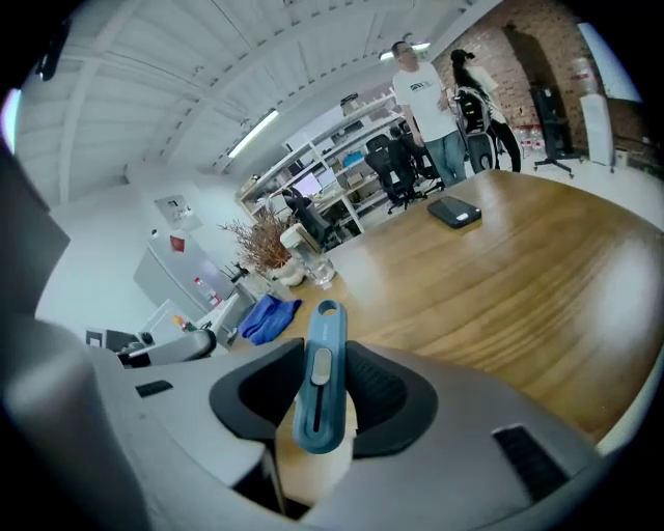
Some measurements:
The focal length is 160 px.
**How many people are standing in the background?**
There are two people standing in the background.

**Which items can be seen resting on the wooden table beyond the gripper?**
Dark flat device, blue cloth, clear container, dried plant in a vase

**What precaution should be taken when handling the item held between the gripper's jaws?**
Keep the blade fully retracted

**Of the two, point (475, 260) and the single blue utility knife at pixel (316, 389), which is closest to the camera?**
single blue utility knife at pixel (316, 389)

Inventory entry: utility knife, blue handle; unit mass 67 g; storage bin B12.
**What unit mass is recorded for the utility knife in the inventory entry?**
67 g

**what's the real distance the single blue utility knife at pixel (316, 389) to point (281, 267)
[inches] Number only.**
16.1

